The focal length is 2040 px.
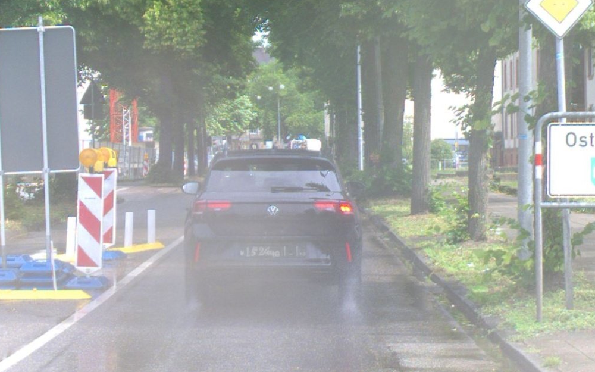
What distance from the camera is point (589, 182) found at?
16436mm

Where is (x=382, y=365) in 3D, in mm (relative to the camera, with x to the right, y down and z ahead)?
(693, 1456, 16698)

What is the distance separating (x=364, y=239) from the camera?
19.3m

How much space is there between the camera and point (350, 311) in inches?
760

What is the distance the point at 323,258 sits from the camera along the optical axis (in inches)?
752

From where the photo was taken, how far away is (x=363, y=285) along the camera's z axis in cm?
1921

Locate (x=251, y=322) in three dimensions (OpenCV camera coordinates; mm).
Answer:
(-430, 1282, 19191)

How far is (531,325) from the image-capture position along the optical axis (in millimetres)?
16596

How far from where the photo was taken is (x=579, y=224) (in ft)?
61.3

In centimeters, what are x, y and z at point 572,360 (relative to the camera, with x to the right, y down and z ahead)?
(187, 118, 1385)

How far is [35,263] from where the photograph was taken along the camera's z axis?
74.9ft

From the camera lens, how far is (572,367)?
1376 cm
